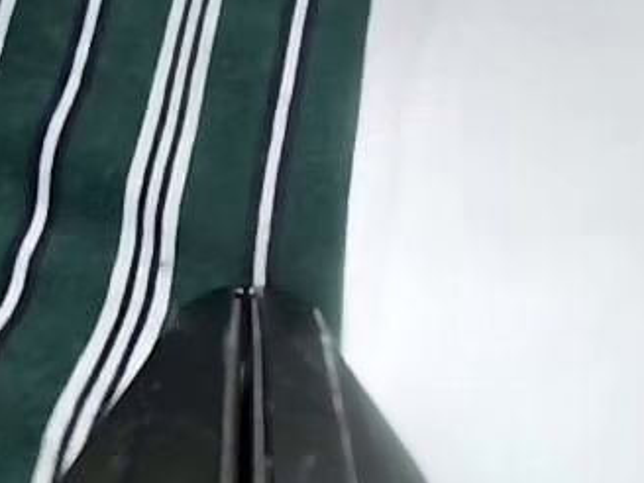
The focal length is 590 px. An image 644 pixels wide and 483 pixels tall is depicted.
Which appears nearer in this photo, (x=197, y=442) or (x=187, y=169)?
(x=197, y=442)

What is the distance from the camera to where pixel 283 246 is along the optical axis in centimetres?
9.6

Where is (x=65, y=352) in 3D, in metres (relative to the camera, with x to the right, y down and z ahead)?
(-0.041, 0.018, 0.090)

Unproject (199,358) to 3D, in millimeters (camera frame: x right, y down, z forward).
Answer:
(-14, 14, 69)

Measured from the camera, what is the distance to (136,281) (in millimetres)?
95

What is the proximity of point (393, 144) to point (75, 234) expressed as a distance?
0.058 m

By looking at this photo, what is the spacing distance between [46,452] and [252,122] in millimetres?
64

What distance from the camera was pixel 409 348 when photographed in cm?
10.0

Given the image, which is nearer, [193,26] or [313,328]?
[313,328]

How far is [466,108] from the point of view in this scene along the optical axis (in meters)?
0.114

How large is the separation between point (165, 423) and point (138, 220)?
0.048 metres

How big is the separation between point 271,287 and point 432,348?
0.092 feet

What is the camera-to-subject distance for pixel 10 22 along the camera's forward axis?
0.361 ft

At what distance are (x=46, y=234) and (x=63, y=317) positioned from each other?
0.017 meters

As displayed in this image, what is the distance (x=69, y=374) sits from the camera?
0.089 metres

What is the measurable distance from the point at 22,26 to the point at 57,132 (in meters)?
0.024

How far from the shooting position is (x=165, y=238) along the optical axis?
3.86 inches

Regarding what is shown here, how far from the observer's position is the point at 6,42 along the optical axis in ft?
0.357

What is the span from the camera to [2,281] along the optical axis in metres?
0.093

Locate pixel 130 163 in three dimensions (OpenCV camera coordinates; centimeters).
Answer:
(-3.5, -1.4, 10.5)

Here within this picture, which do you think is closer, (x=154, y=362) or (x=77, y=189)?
(x=154, y=362)
